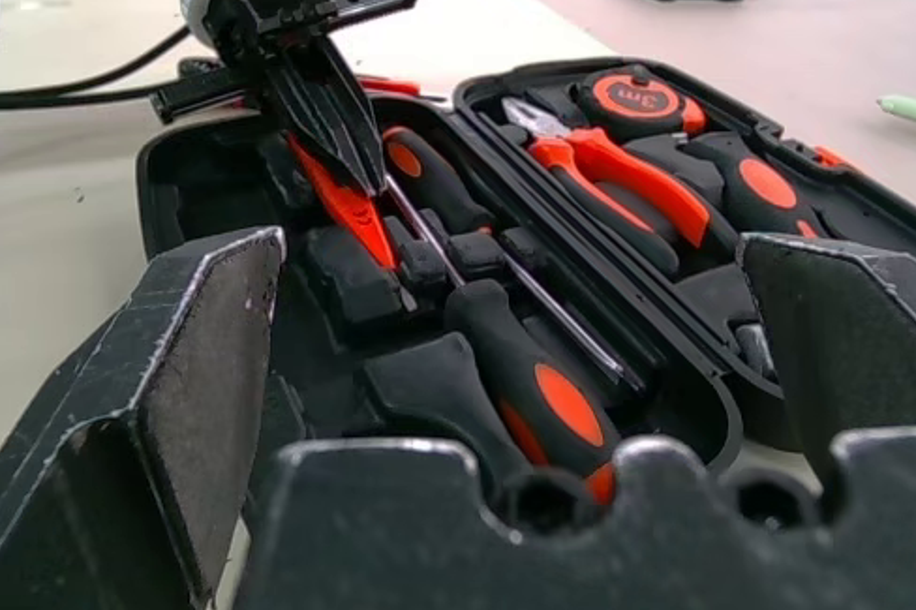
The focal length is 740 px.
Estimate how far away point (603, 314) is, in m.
0.255
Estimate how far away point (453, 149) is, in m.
0.338
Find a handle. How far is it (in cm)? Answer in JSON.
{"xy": [558, 423], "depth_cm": 20.9}
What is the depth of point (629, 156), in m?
0.332
